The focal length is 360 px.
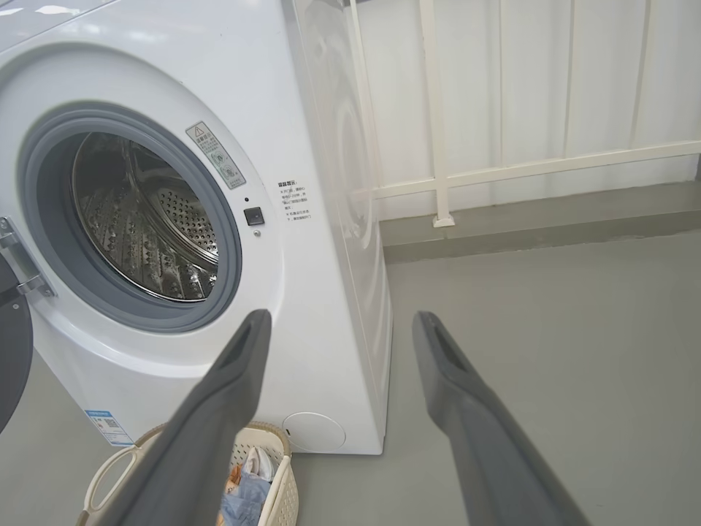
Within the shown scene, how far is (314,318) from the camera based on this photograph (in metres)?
0.486

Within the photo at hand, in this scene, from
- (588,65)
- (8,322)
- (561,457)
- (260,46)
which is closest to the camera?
(260,46)

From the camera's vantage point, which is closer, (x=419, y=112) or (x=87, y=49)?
(x=87, y=49)

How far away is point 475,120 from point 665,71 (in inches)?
21.14

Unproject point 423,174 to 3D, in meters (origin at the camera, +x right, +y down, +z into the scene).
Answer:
(0.251, -0.311, 1.317)

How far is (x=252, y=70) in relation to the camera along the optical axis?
363 mm

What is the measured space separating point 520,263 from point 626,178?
21.69 inches

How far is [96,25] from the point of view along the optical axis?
35.9 cm

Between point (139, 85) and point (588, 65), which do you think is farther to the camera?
point (588, 65)

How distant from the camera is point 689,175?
1289 millimetres

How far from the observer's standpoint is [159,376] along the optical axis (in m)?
0.587

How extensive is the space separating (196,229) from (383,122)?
739 mm

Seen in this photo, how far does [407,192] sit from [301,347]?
908 mm

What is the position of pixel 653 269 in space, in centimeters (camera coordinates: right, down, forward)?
(80.3, 1.7, 98.9)

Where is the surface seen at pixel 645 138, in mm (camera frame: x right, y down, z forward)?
(913, -385, 1173)

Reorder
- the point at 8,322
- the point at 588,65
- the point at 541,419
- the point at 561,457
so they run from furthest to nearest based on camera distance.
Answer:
the point at 588,65, the point at 541,419, the point at 561,457, the point at 8,322

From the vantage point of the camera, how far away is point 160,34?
1.174ft

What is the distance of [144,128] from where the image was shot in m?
0.419

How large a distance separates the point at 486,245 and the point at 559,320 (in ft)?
1.338

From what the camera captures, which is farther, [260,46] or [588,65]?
[588,65]

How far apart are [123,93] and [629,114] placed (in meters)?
1.348

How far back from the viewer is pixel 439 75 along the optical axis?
1.135 metres

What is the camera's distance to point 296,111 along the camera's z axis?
1.226 feet
